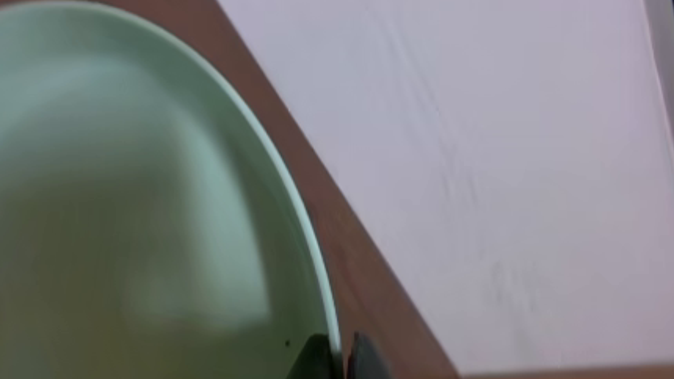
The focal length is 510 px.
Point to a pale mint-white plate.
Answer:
[57,256]

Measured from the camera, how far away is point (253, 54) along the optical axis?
20.85 inches

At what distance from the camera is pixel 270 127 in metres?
0.544

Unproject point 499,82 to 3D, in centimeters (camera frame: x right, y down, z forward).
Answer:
(15.8, -10.5, 49.7)

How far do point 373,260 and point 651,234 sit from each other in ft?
1.090

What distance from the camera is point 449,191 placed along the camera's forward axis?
23.95 inches

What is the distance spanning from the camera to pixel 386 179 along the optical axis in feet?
2.018

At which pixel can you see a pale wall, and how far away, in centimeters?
(496, 146), 55.0 centimeters

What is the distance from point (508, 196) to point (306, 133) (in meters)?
0.247

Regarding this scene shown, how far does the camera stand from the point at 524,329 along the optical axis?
75.0 cm

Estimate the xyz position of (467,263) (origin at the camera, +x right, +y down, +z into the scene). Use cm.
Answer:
(17.7, 10.1, 68.7)

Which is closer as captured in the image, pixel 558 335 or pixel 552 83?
pixel 552 83

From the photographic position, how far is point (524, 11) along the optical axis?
44.3 cm

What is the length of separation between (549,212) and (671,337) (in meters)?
0.290

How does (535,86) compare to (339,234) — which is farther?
(339,234)

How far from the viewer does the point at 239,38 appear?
0.529m

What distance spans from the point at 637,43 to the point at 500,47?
0.378ft

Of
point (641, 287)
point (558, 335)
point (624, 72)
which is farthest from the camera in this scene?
point (558, 335)

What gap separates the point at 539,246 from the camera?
638mm
